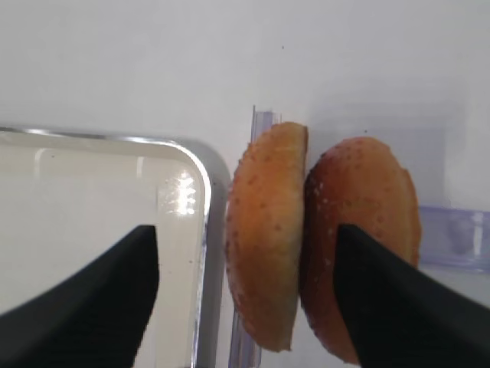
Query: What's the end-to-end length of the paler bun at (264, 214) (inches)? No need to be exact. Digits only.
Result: 3
